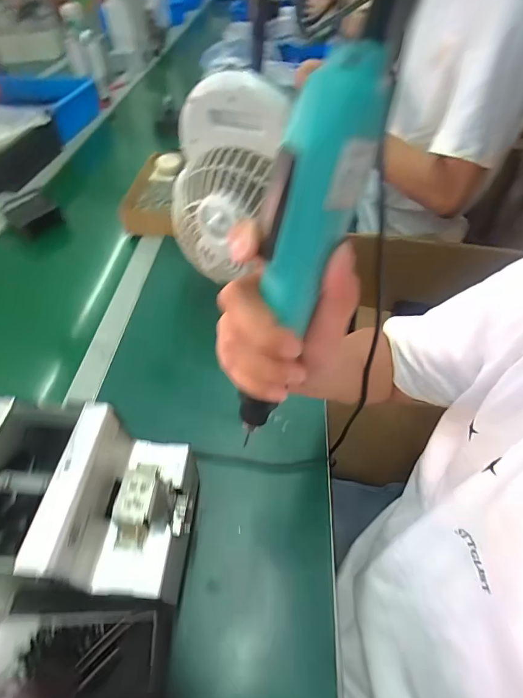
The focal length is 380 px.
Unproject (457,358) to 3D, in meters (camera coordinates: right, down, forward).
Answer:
(0.167, 0.008, 0.319)

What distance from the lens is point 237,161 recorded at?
0.47m

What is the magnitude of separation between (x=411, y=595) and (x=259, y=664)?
149 millimetres

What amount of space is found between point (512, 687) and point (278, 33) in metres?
1.69

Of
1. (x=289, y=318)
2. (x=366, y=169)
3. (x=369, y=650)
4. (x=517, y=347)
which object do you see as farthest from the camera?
(x=369, y=650)

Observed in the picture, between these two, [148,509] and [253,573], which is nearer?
[148,509]

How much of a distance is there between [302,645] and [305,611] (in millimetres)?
26

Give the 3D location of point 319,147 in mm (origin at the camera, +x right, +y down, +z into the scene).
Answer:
(24, -82, 153)

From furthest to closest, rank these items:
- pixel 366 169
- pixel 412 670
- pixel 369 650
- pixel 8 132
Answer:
pixel 8 132, pixel 369 650, pixel 412 670, pixel 366 169

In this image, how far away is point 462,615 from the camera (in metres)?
0.30

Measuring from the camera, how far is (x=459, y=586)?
0.989 ft

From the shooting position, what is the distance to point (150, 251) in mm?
700

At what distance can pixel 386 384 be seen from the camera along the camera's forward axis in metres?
0.43

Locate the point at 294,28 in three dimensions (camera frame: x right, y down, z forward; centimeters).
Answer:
(11.4, -112.4, 131.7)

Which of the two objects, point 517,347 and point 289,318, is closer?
point 289,318

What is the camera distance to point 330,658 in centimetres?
33.3

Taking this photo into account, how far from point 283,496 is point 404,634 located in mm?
165

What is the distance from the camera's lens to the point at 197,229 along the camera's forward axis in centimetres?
49.4

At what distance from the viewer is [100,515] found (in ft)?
1.03

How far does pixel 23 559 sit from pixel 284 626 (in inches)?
9.16

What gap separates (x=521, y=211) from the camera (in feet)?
4.85

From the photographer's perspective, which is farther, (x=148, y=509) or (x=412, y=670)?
(x=412, y=670)
